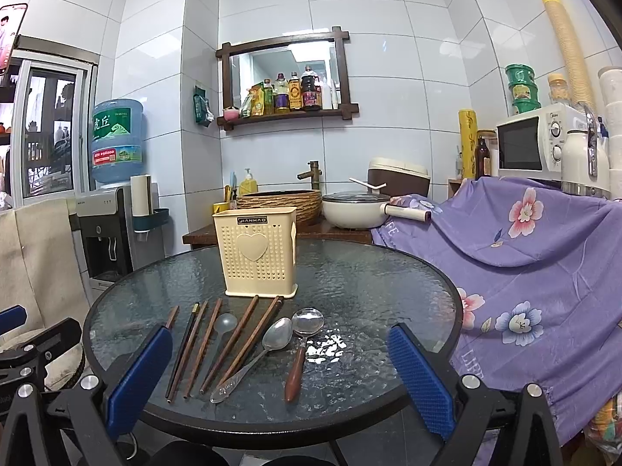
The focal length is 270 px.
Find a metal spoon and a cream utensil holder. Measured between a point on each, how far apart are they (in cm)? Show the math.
Metal spoon: pixel (277, 336), depth ≈ 33.4 cm
Cream utensil holder: pixel (256, 239), depth ≈ 45.6 cm
Offset in the image plane ≈ 13.6 cm
Depth offset = 45.6 - 33.4 = 12.2 cm
Total distance = sqrt(offset in the image plane^2 + depth offset^2) = sqrt(13.6^2 + 12.2^2) = 18.3 cm
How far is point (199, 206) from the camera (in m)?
1.273
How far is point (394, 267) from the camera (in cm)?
58.5
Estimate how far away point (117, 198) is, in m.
0.913
